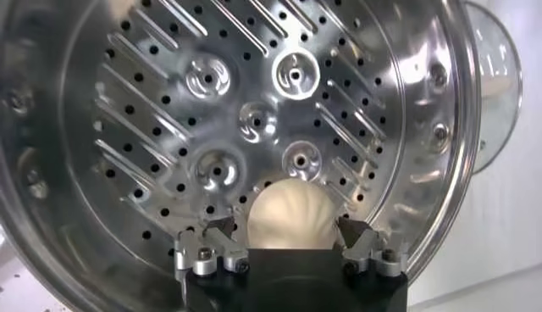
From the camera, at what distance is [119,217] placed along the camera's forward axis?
0.656ft

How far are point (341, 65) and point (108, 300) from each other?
9.33 inches

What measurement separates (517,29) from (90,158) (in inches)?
25.37

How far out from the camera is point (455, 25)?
189 mm

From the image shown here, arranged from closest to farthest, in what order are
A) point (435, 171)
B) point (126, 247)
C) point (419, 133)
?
point (126, 247) → point (435, 171) → point (419, 133)

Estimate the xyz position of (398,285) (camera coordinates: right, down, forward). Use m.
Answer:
(0.062, 0.064, 0.138)

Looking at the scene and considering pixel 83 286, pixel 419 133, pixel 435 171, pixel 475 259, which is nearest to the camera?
pixel 83 286

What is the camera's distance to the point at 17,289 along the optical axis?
0.32 metres

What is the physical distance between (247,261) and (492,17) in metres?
0.56

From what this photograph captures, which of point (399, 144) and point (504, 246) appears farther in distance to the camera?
point (504, 246)

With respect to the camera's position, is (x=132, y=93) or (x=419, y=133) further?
(x=419, y=133)

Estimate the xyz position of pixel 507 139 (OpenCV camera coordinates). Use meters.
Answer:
(0.413, -0.031, 0.486)

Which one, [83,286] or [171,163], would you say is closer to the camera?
[83,286]

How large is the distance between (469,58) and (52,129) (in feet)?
0.92

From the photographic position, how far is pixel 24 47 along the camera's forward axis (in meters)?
0.15

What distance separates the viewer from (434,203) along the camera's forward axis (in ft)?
0.68

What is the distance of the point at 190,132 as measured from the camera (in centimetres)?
21.5

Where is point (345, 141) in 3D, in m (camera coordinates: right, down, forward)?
(0.064, -0.014, 0.250)

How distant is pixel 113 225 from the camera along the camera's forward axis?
7.70 inches

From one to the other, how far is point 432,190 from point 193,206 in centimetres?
19.1

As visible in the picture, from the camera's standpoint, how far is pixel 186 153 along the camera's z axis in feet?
0.72

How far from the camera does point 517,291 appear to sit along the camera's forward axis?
0.47m

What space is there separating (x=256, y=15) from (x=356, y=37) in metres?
0.09
